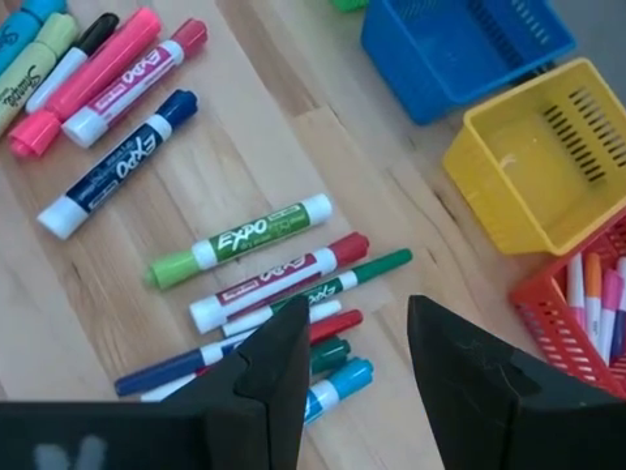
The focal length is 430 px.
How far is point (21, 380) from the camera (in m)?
0.217
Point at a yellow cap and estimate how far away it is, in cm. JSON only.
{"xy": [58, 34], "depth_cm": 26.2}
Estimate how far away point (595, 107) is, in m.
0.348
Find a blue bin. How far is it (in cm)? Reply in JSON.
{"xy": [451, 47], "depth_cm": 37.8}
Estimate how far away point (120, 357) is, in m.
0.233
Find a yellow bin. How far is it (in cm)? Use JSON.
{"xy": [553, 161], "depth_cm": 37.0}
